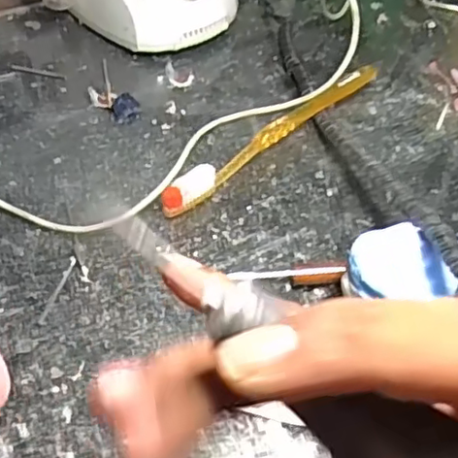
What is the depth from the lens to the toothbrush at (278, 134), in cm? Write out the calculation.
Edges: (162, 208), (376, 74)
True span across the line of sight ≈ 16.0 cm
Apparent span = √((376 - 162)² + (208 - 74)²) = 252 px
Focal length ≈ 620 px
Distance = focal length × true span / apparent span = 620 × 16.0 / 252 = 39.4 cm
